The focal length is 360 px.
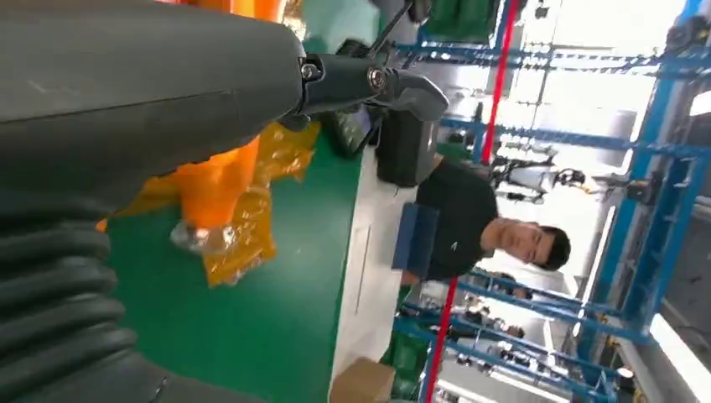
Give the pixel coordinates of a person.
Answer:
(469,218)

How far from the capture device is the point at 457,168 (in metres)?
1.473

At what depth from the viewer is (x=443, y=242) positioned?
4.766 ft

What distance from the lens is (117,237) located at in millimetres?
310

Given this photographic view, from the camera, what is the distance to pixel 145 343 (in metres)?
0.355

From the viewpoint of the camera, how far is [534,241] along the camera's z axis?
1301 millimetres

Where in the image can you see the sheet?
(221, 180)

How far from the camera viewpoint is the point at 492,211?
1.442 meters

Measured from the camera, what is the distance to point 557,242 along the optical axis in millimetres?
1285
